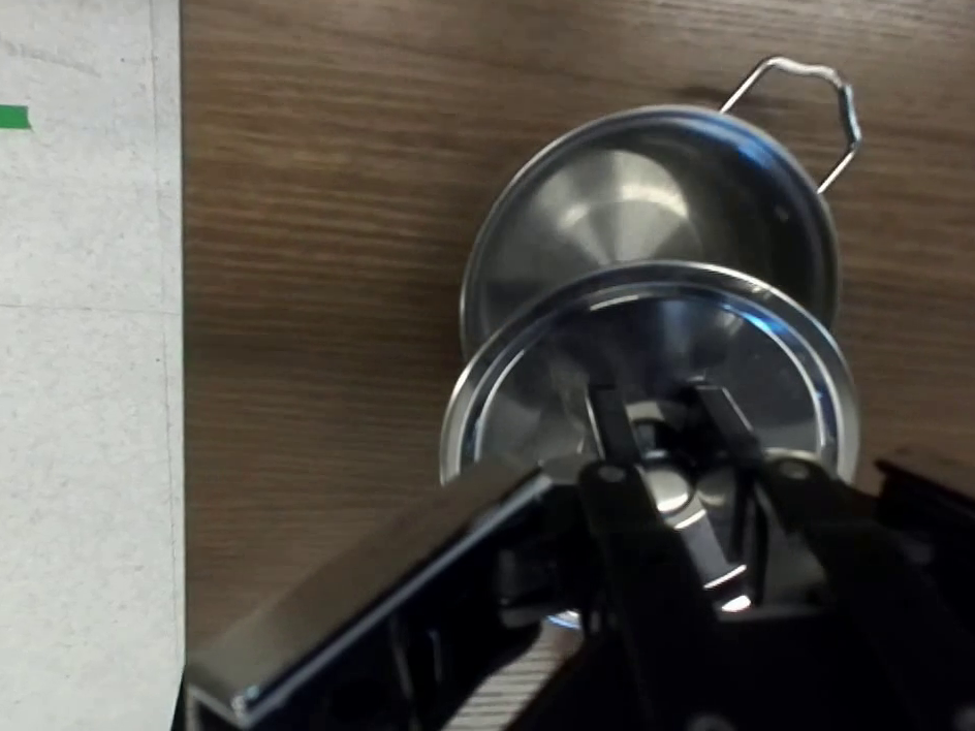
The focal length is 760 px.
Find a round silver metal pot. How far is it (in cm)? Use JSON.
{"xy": [666, 182], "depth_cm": 20.6}
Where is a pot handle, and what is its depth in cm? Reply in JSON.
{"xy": [776, 63], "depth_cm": 21.3}
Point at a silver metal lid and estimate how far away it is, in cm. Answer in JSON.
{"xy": [652, 326], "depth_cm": 16.8}
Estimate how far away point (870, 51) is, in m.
0.22
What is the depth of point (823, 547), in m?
0.10
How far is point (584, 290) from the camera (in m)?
0.16
